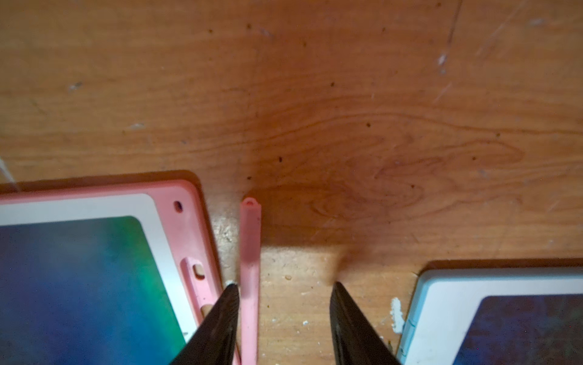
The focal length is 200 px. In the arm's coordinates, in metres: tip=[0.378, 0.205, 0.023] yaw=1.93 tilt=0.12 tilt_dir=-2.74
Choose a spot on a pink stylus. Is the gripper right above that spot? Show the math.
Pink stylus: at (250, 223)
Where the gripper would land: (288, 283)
Offset right in the image ≈ -0.017 m
Offset up in the image ≈ 0.032 m
Image right, in the arm's axes = (cos(yaw), sin(yaw)) = (cos(1.93), sin(1.93)) = (-0.352, 0.936)
Image up, in the arm's axes = (-sin(yaw), cos(yaw)) = (-0.936, -0.352)
Move = offset right × image right + offset up × image up = -0.017 × (-0.352, 0.936) + 0.032 × (-0.936, -0.352) = (-0.024, -0.027) m
New position = tip + move = (0.378, 0.205) + (-0.024, -0.027) = (0.354, 0.178) m
Distance to move = √((-0.024)² + (-0.027)²) = 0.036 m
Lined up (within 0.02 m)? 0.036 ≥ 0.02, so no
